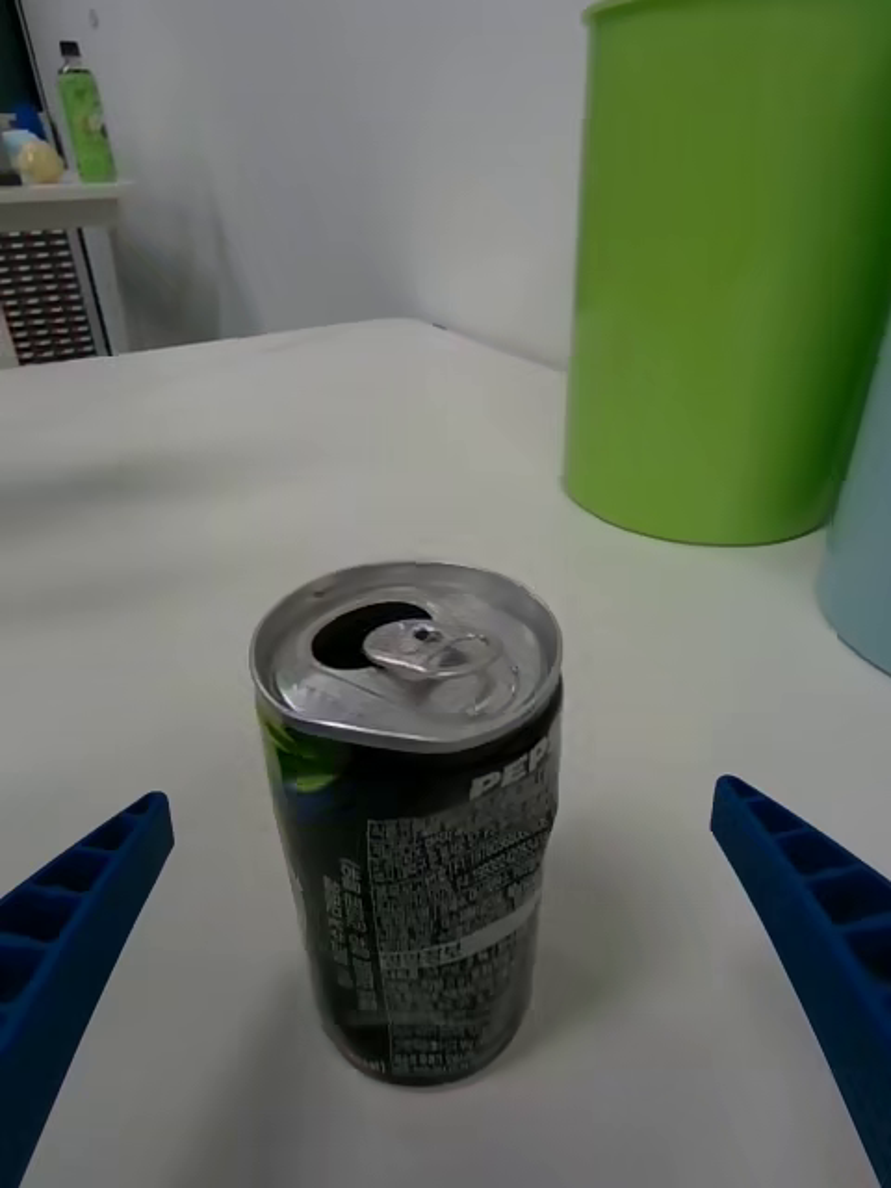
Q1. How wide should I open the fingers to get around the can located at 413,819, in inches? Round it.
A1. ~2 in

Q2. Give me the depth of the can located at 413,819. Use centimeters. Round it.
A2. ~11 cm

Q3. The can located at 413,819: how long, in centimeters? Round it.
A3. ~11 cm

